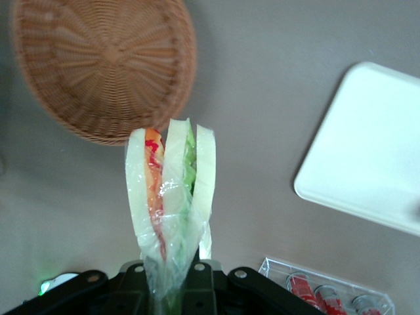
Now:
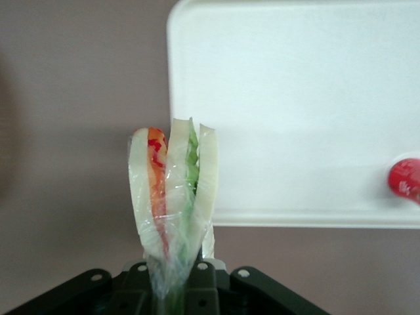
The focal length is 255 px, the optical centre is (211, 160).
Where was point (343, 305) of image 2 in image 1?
[360, 268]
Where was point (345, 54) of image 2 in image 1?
out of view
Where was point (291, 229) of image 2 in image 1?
[354, 215]
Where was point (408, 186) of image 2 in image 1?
out of view
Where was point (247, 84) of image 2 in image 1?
[374, 123]
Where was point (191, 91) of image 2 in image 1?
[338, 115]
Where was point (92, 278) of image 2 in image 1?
on the gripper
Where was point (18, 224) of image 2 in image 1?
hidden
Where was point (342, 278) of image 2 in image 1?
[368, 252]
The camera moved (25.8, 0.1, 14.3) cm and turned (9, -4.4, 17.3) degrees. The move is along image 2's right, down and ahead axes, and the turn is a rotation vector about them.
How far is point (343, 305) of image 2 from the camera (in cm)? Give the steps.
Same point in image 1: (360, 268)
Lens distortion: small
Corrected for the turn = (360, 268) rotated by (-9, 4.4, -17.3) degrees = (435, 265)
Parallax in x = 435 - 343 = 92 px
Pixels from centre = 435 - 211 = 224 px
Depth = (focal length × move right - pixels from centre × move ahead) / parallax = (255 × 25.8 - 224 × 14.3) / 92 = (6579 - 3203.2) / 92 = 3375.8 / 92 = 36.7 cm
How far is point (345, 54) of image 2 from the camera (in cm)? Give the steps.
Same point in image 1: out of view, so can't triangulate
Depth ≈ 28.2 cm
